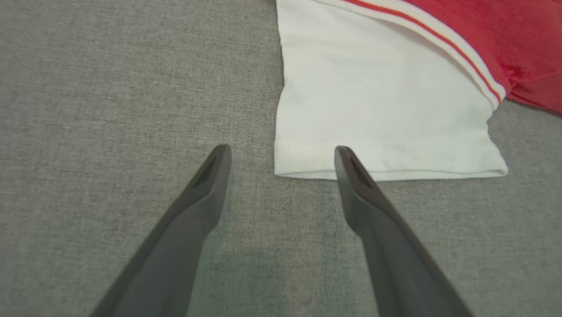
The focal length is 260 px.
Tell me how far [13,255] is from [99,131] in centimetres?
5.9

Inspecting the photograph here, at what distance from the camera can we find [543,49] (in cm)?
15.1

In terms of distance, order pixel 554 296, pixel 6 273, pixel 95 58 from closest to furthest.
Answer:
pixel 6 273 → pixel 95 58 → pixel 554 296

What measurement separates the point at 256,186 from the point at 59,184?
8.5 cm

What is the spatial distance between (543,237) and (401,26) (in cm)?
14.9

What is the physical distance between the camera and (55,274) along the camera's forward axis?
100 millimetres

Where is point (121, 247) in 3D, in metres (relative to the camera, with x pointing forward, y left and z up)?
(0.107, 0.066, -0.037)

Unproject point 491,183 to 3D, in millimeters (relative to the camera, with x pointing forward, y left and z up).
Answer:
(151, -122, -15)

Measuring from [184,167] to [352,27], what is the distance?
0.124 m

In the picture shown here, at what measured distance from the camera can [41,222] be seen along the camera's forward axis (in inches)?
4.02

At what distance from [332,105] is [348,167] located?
56 millimetres

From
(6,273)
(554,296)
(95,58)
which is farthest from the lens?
(554,296)

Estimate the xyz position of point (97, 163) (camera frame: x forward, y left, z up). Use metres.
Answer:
(0.112, 0.081, -0.002)

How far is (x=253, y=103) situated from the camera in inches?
5.26

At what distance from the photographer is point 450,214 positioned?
5.53 inches

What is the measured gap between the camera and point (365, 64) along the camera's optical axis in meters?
0.147

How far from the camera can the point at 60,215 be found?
10.4cm

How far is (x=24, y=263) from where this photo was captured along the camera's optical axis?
9.8 cm

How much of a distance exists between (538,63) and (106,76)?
0.252 metres

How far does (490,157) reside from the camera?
0.151 metres

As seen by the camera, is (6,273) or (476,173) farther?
(476,173)

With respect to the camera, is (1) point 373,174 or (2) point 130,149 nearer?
(2) point 130,149

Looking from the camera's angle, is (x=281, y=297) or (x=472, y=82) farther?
(x=472, y=82)
